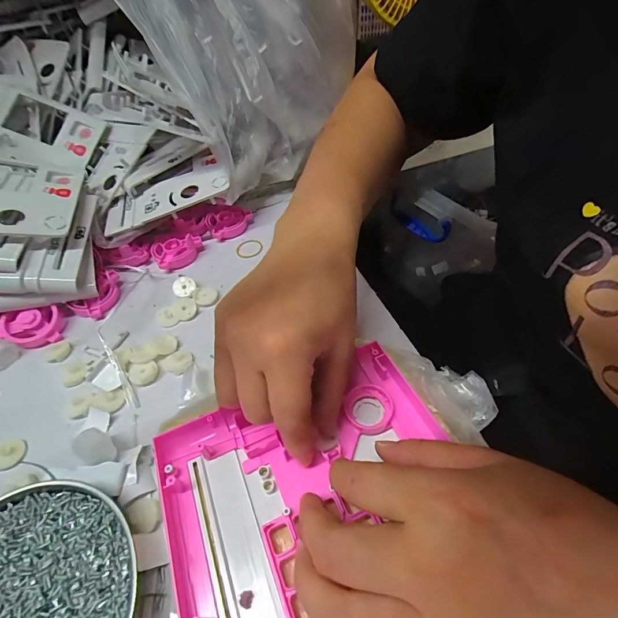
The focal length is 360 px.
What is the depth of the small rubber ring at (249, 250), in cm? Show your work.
Endpoints: (235, 251), (263, 247)
Physical span ≈ 3.2 cm
Span in the image = √((263 − 235)² + (251 − 247)²) = 28 px
Distance from the camera = focal length × physical span / span in the image = 360 × 3.2 / 28 = 41.1 cm
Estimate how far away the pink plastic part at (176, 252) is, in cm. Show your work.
Endpoints: (154, 259), (203, 245)
Physical span ≈ 5.7 cm
Span in the image = √((203 − 154)² + (259 − 245)²) = 51 px
Distance from the camera = focal length × physical span / span in the image = 360 × 5.7 / 51 = 40.2 cm
